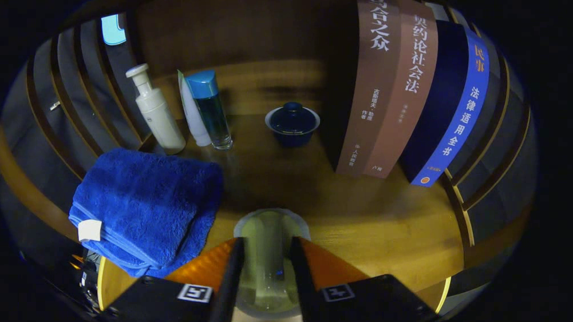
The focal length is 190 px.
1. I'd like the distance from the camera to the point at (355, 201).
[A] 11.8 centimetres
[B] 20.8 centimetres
B
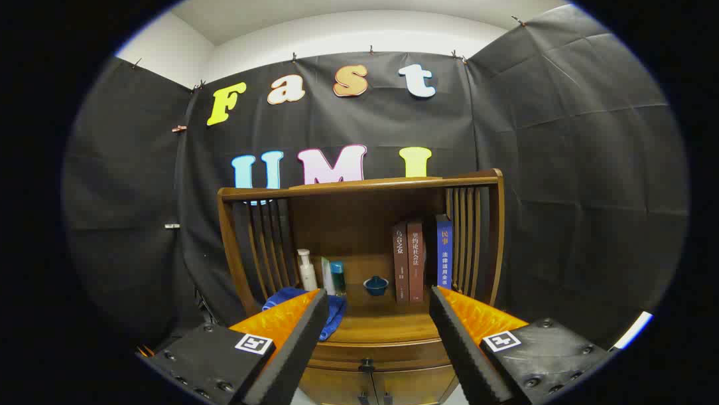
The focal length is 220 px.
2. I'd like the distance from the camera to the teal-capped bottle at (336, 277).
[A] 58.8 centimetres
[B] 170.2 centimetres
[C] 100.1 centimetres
A
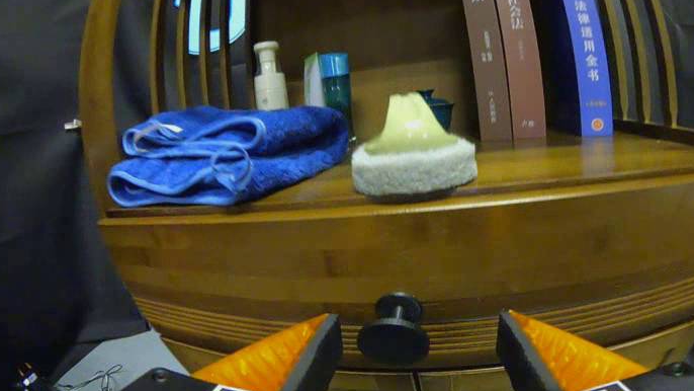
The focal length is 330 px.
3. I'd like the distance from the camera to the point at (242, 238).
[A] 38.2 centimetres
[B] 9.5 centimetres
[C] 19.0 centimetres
C
